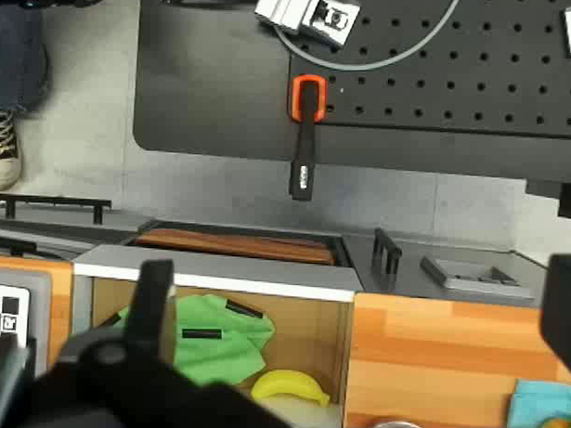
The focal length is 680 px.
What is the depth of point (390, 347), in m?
0.749
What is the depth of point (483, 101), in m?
0.579
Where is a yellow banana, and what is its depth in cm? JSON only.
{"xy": [281, 382], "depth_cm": 85.1}
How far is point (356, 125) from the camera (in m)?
0.596
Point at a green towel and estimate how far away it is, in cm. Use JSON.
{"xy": [215, 361], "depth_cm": 84.2}
